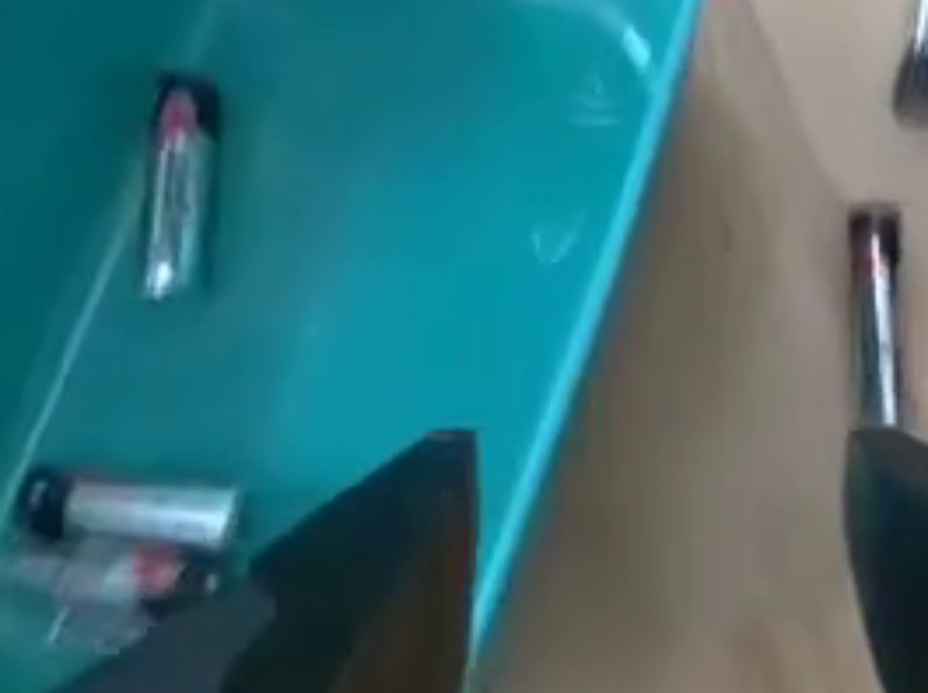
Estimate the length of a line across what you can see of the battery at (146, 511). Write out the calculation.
True size: about 4.8 cm
Edge pixels: (21, 503), (238, 518)
Size in the image = sqrt((238 - 21)^2 + (518 - 503)^2) = 218 px
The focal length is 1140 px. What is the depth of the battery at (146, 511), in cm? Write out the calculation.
Distance = focal length * true size / size in the image = 1140 * 4.8 / 218 = 25.1 cm
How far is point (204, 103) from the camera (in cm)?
25.7
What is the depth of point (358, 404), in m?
0.24
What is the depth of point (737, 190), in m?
0.24
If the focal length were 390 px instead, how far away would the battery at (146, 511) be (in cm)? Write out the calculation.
Distance = focal length * true size / size in the image = 390 * 4.8 / 218 = 8.6 cm
